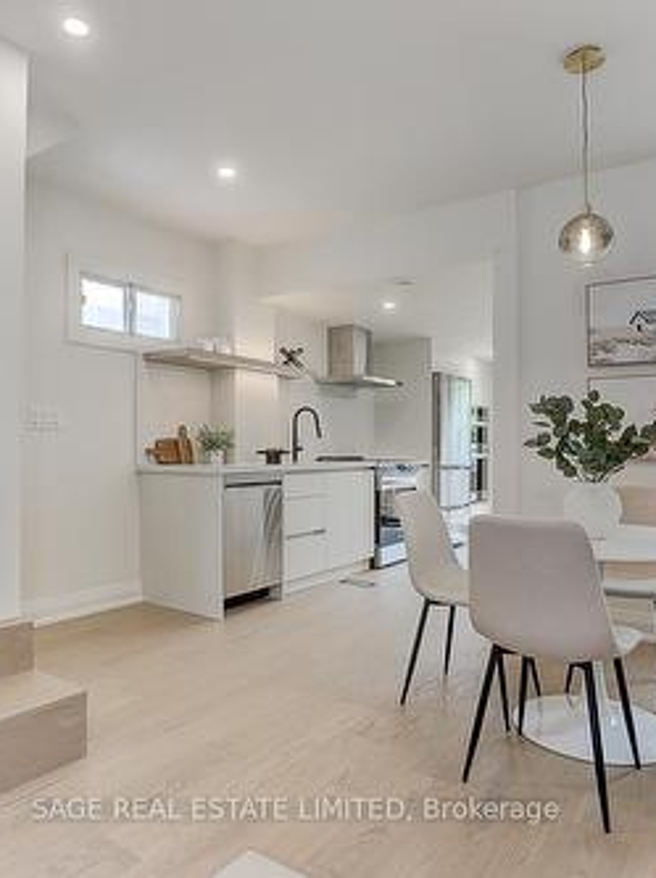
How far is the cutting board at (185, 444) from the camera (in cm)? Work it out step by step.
Opposite edges: (183, 424), (188, 464)
Actual span ≈ 28.9 cm
Span in the image = √((188 − 183)² + (464 − 424)²) = 40 px
Focal length ≈ 630 px
Distance = focal length × actual span / span in the image = 630 × 28.9 / 40 = 455.2 cm
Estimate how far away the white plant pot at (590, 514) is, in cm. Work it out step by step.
Opposite edges: (594, 482), (594, 540)
Actual span ≈ 21.4 cm
Span in the image = 540 − 482 = 58 px
Distance = focal length × actual span / span in the image = 630 × 21.4 / 58 = 232.4 cm
